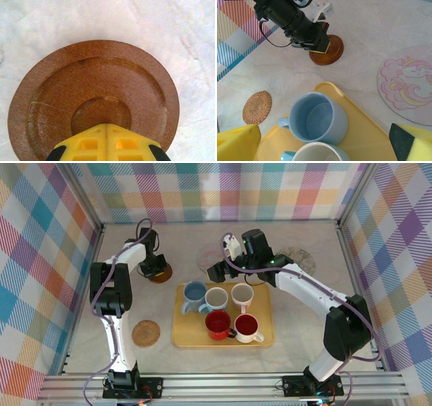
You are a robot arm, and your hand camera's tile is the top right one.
the light blue cup seen at [317, 119] offset left or right of the gripper ... left: 14 millimeters
the brown wooden coaster seen at [333, 52] lateral position vs fingertips ... right: 25 millimeters
wrist cam up-down from the tool axis to the yellow tray seen at [368, 134] ... down: 139 millimeters
L/R of the woven coaster seen at [256, 107] w.r.t. gripper ... left
the yellow tray seen at [368, 134] lateral offset from jaws ... right: 88 millimeters
